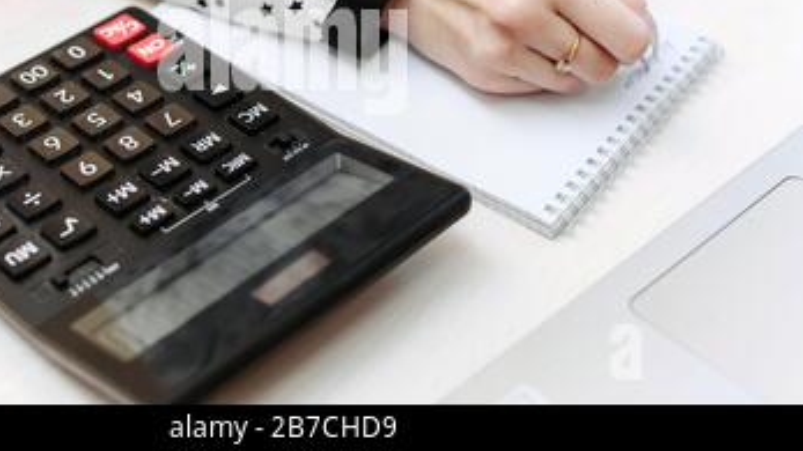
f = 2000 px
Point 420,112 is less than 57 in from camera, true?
Yes.
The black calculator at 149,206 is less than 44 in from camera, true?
Yes.
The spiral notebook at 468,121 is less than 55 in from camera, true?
Yes.
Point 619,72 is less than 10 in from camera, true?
No.
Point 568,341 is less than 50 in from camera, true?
Yes.
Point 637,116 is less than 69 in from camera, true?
Yes.
